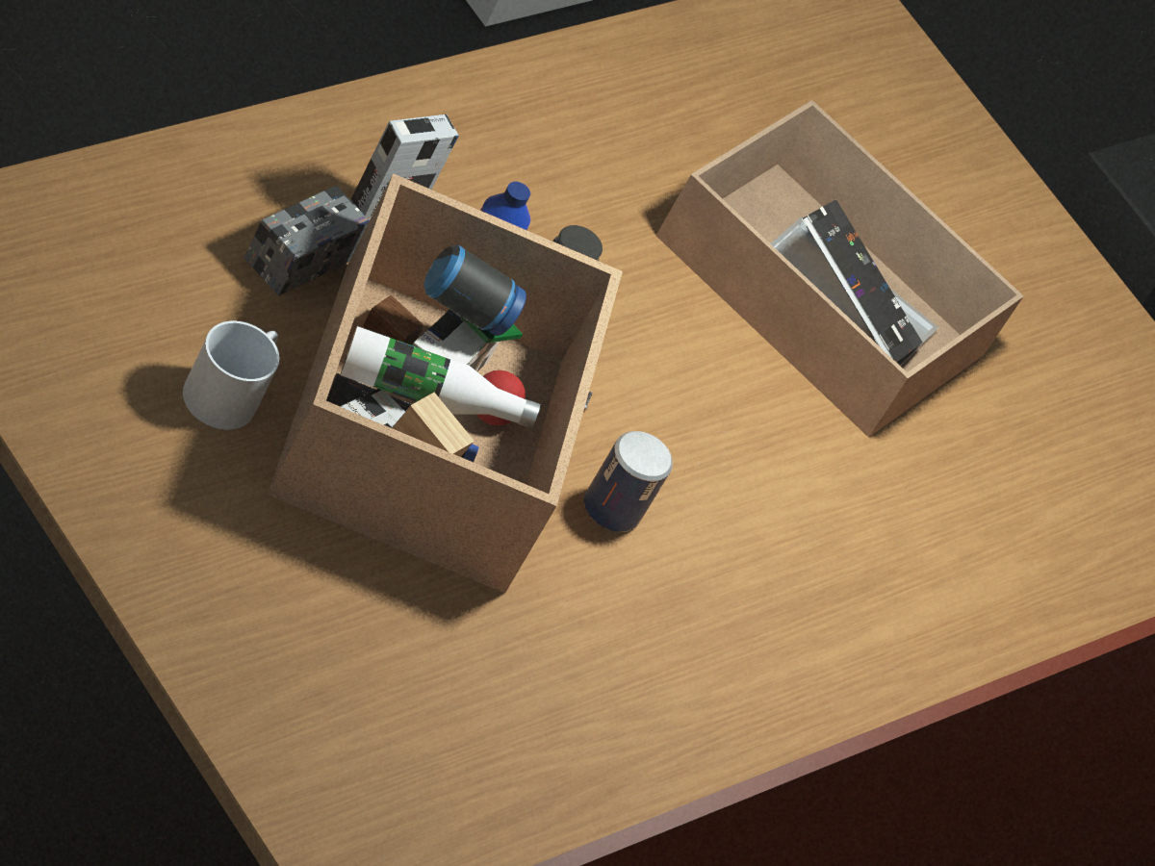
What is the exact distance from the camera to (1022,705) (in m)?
4.910

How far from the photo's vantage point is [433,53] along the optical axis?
6426 mm

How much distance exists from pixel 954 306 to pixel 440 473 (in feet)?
3.107

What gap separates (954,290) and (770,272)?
0.294 meters

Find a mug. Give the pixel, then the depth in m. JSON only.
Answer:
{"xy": [231, 374], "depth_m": 4.842}

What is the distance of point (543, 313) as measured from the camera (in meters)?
5.124

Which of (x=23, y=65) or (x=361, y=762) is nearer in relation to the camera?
(x=361, y=762)

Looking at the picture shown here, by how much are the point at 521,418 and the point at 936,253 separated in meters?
0.778

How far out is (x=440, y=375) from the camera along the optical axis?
4.879 meters

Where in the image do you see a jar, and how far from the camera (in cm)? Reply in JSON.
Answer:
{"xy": [474, 290], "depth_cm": 495.3}

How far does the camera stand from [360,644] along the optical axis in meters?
4.783

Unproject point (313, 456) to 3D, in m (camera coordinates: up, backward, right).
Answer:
(-0.027, -4.811, -0.301)

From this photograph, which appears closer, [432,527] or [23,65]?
[432,527]

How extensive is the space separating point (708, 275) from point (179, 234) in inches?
27.62

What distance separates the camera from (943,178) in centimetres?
565.3

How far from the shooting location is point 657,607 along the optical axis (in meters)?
4.983

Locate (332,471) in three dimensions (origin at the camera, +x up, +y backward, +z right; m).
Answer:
(-0.045, -4.823, -0.280)

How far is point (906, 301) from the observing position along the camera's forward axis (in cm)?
545.0
